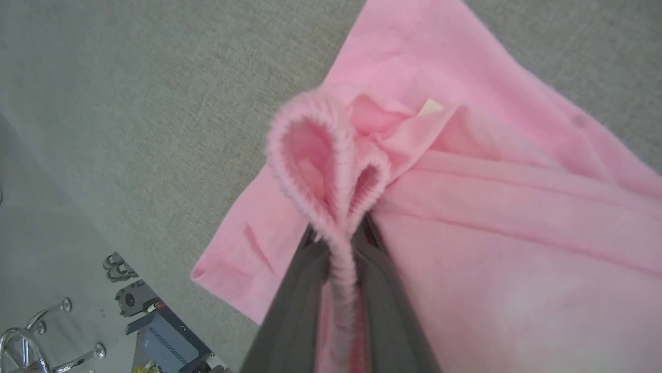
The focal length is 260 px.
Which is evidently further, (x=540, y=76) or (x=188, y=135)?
(x=188, y=135)

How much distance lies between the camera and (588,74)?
0.084m

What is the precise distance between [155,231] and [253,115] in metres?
0.108

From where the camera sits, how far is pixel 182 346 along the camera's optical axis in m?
0.440

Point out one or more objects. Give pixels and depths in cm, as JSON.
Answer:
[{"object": "small white label", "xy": [430, 106], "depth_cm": 10.0}]

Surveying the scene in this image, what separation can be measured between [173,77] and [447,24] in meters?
0.136

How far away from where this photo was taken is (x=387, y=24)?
10.2cm

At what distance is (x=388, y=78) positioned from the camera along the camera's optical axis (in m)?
0.105

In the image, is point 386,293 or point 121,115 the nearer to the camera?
point 386,293

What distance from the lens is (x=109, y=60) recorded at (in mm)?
153

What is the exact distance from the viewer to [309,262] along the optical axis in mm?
74

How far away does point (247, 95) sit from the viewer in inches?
4.82

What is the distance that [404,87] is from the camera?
0.103 metres

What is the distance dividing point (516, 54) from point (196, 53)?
0.144 m

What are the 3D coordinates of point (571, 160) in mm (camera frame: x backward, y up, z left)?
(-89, 9, -86)

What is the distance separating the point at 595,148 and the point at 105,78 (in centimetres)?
24.9

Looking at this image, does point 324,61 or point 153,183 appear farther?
point 153,183

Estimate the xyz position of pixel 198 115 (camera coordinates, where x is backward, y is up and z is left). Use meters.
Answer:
(-0.134, 0.036, 0.069)
